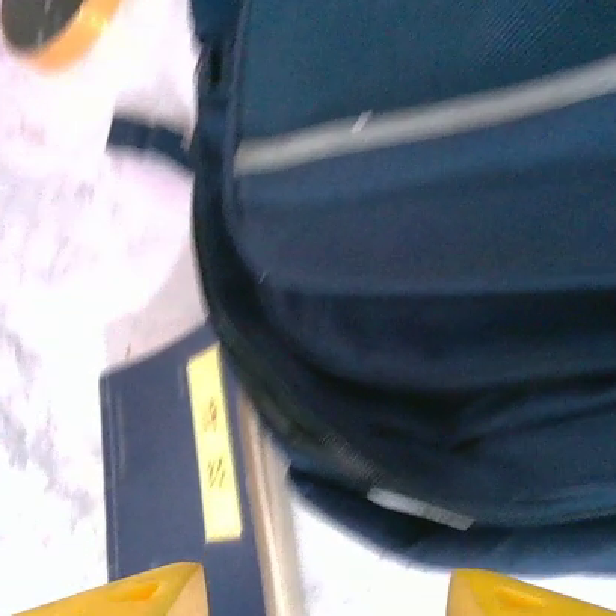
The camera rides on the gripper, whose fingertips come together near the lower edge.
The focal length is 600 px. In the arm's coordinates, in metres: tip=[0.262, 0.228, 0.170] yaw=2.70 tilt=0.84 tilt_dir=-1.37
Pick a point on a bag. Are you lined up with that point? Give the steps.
Bag: pixel (500, 233)
Going straight down, the gripper lands at: (515, 550)
Gap right in the picture ≈ 0.008 m, ignoring height (the point only appears left of the landing spot because of the viewpoint)
Gap up in the picture ≈ 0.089 m
Picture right, in the arm's axes = (cos(yaw), sin(yaw)) = (cos(2.70), sin(2.70)) = (-0.904, 0.427)
Picture up, in the arm's axes = (-sin(yaw), cos(yaw)) = (-0.427, -0.904)
Move = gap right × picture right + gap up × picture up = 0.008 × (-0.904, 0.427) + 0.089 × (-0.427, -0.904) = (-0.045, -0.077) m
New position = tip + move = (0.262, 0.228) + (-0.045, -0.077) = (0.217, 0.151) m
Distance to move = √((-0.045)² + (-0.077)²) = 0.089 m
Lined up (within 0.02 m)? 0.089 ≥ 0.02, so no
